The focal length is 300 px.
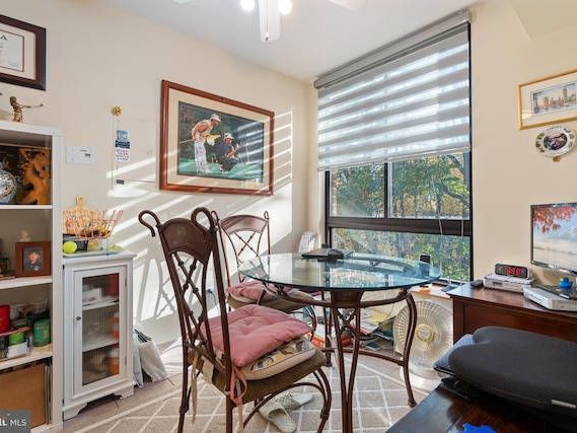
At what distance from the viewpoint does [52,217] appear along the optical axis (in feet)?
4.92

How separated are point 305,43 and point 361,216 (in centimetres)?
163

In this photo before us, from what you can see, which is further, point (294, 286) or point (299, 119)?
point (299, 119)

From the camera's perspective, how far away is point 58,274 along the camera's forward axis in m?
1.49

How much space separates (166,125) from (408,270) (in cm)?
198

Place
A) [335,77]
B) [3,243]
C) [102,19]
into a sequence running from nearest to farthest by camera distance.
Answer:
1. [3,243]
2. [102,19]
3. [335,77]

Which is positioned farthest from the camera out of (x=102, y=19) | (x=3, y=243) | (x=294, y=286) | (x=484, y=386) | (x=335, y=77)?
(x=335, y=77)

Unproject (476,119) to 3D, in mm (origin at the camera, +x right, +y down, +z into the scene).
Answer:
(1319, -685, 2125)

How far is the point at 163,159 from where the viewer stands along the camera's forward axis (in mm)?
2283

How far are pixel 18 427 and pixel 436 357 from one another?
7.52 feet

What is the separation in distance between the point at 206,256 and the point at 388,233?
2.12 metres

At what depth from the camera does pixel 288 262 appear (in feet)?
5.79

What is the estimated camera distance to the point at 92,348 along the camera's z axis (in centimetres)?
166

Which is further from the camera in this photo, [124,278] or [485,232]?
[485,232]

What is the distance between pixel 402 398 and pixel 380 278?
3.12 feet

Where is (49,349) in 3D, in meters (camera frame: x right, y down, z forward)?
(-1.21, 0.67, 1.50)

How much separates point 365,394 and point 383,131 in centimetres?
204

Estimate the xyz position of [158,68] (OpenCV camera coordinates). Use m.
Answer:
(-0.99, -1.13, 2.27)

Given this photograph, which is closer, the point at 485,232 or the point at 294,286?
the point at 294,286

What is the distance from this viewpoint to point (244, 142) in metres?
2.78

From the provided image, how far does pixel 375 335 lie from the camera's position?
8.20 ft

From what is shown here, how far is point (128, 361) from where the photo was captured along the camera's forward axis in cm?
174

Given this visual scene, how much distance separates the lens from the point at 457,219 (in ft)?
7.59
